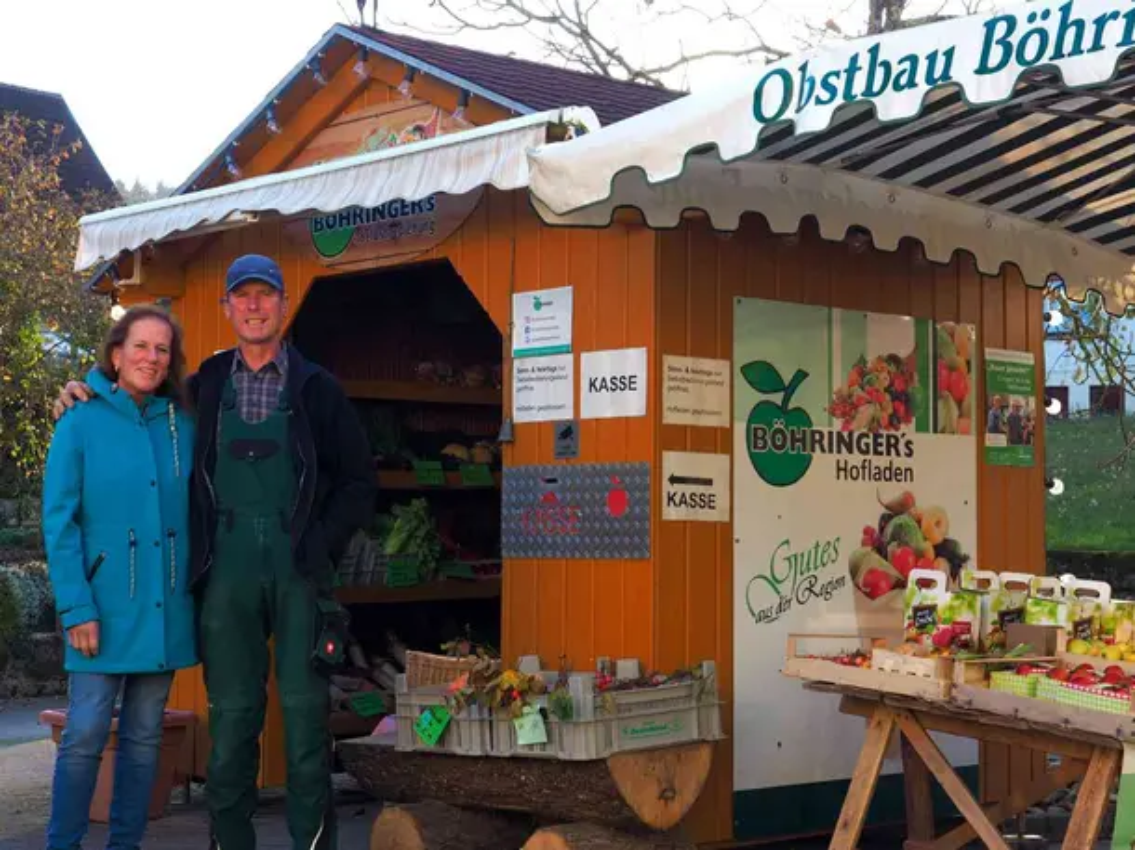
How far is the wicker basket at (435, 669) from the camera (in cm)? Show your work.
Endpoints: (405, 659), (474, 665)
Actual span: about 28.4 cm
Span in the image = sqrt((474 - 405)^2 + (665 - 659)^2) = 69 px
Focal length: about 1670 px
Depth = focal length * actual span / span in the image = 1670 * 28.4 / 69 = 687.4 cm
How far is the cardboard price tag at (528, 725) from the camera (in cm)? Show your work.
Endpoints: (531, 704), (531, 746)
Actual span: about 14.8 cm
Span in the image = 746 - 704 = 42 px
Depth = focal length * actual span / span in the image = 1670 * 14.8 / 42 = 588.5 cm
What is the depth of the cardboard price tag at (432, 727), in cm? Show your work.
Endpoints: (432, 704), (432, 746)
Actual span: about 15.9 cm
Span in the image = 746 - 704 = 42 px
Depth = focal length * actual span / span in the image = 1670 * 15.9 / 42 = 632.2 cm
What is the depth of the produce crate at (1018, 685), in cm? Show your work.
Endpoints: (990, 680), (1037, 685)
Actual span: about 15.5 cm
Span in the image = sqrt((1037 - 990)^2 + (685 - 680)^2) = 47 px
Depth = focal length * actual span / span in the image = 1670 * 15.5 / 47 = 550.7 cm
